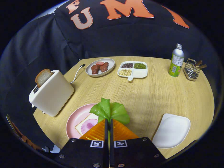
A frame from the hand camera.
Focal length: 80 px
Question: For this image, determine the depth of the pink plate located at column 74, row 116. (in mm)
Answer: 257 mm

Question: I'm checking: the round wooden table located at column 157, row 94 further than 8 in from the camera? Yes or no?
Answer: yes

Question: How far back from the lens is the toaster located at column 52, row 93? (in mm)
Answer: 274 mm

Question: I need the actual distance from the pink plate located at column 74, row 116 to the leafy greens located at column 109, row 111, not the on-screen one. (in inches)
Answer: 7.8 in

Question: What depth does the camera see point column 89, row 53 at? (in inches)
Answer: 37.2 in

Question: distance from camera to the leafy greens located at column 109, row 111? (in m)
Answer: 0.146 m

